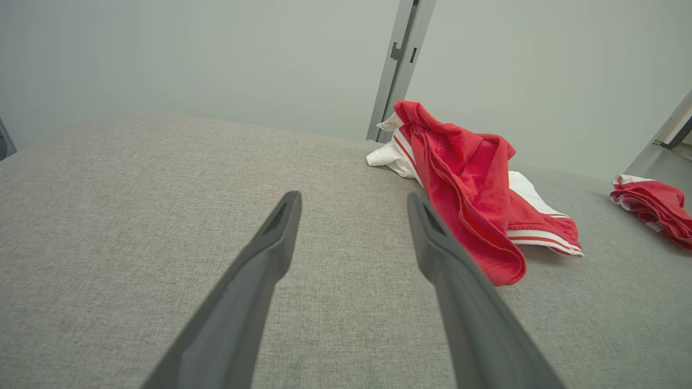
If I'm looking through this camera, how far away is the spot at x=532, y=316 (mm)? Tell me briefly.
The spot at x=532, y=316 has a depth from the camera of 218 mm.
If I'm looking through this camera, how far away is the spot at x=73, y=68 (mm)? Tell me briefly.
The spot at x=73, y=68 has a depth from the camera of 584 mm.
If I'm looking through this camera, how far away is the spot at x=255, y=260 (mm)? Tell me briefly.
The spot at x=255, y=260 has a depth from the camera of 73 mm.
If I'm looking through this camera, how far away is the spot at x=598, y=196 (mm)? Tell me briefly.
The spot at x=598, y=196 has a depth from the camera of 454 mm.
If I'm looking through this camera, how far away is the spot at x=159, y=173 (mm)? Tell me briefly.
The spot at x=159, y=173 has a depth from the camera of 276 mm.
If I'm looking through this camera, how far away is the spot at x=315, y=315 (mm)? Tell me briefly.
The spot at x=315, y=315 has a depth from the camera of 187 mm.
